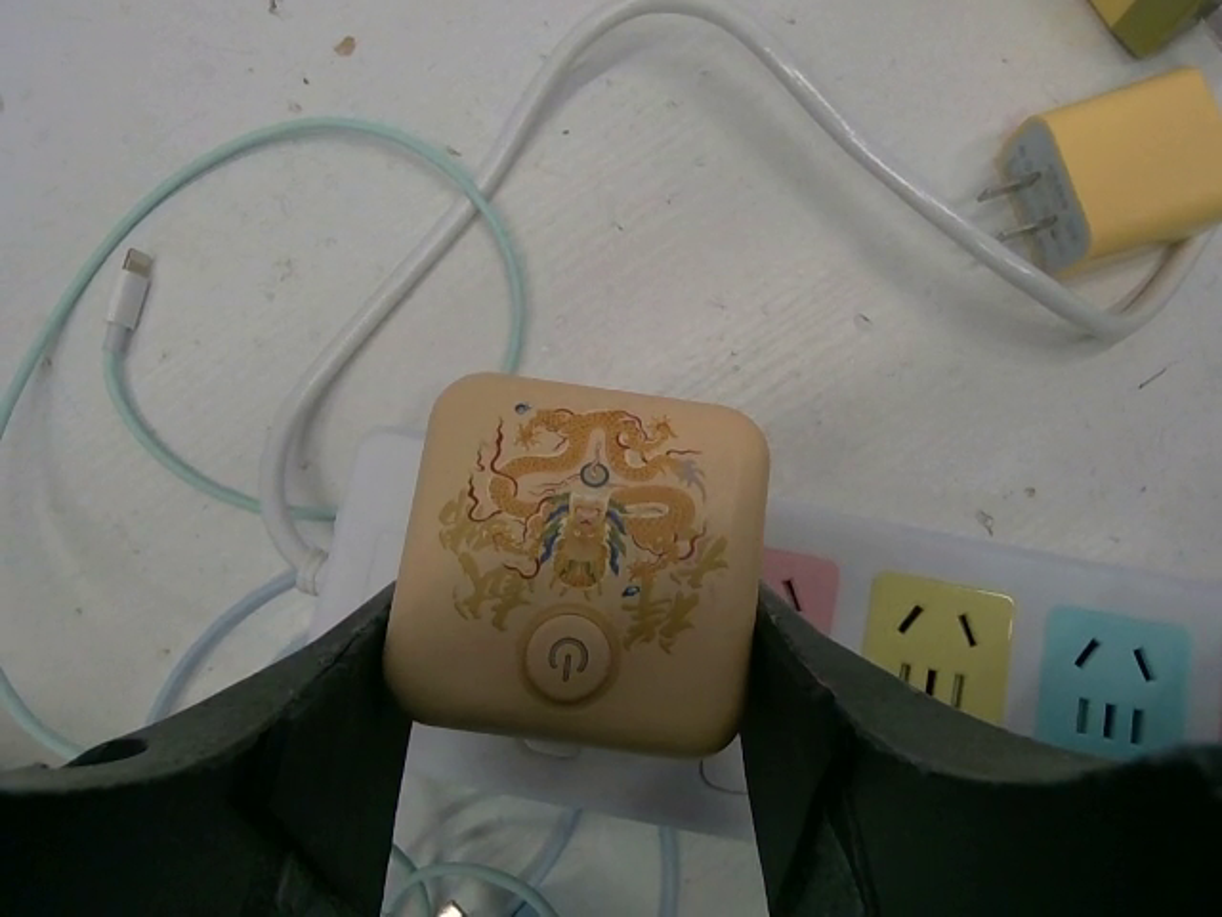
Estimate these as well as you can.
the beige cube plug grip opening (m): 0.052
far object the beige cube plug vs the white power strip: white power strip
